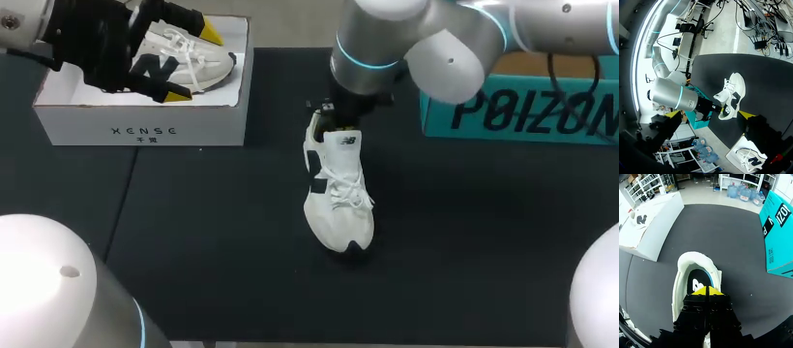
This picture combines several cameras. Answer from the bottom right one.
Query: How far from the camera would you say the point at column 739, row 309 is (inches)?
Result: approx. 6.4 in
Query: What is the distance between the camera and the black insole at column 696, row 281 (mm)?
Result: approx. 133 mm
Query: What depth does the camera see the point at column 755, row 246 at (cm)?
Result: approx. 21.0 cm
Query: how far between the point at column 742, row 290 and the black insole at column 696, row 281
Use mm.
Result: approx. 128 mm
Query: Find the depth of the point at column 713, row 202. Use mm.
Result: approx. 1417 mm
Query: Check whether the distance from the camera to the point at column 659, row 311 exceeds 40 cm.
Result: no
